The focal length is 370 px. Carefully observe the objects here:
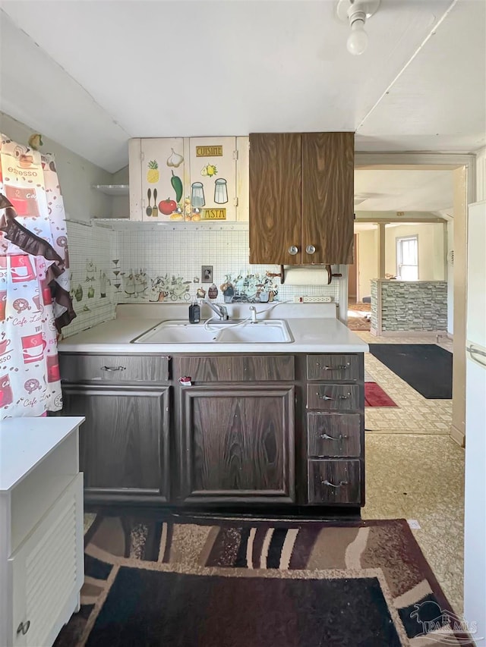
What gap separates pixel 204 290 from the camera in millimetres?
2541

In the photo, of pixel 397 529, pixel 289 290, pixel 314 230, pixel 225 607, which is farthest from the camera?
pixel 289 290

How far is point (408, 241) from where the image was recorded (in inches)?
333

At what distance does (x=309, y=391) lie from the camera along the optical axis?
1785 mm

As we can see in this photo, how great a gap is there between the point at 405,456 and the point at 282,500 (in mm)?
1110

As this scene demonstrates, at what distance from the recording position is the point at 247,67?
147cm

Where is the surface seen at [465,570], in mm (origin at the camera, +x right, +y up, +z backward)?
(754, -838, -1255)

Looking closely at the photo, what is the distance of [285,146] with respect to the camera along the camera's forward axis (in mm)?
2098

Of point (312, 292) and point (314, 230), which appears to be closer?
point (314, 230)

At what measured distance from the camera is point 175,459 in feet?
6.01

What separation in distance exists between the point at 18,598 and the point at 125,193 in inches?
89.1

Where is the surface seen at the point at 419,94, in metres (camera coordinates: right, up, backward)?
(0.79, 1.03, -1.65)

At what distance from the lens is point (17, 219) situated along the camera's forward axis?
149 cm

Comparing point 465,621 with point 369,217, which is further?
point 369,217

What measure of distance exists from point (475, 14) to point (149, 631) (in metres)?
2.32

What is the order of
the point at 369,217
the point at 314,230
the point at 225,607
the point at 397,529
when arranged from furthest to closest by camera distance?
the point at 369,217 → the point at 314,230 → the point at 397,529 → the point at 225,607

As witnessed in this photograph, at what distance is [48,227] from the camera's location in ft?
5.27

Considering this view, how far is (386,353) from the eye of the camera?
5.40 metres

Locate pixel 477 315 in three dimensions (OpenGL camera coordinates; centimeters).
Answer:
(78, 3, -123)

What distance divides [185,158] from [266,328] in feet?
3.72

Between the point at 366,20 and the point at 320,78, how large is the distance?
0.34 metres

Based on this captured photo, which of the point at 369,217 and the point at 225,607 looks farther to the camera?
the point at 369,217

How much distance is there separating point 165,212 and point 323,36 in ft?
3.98
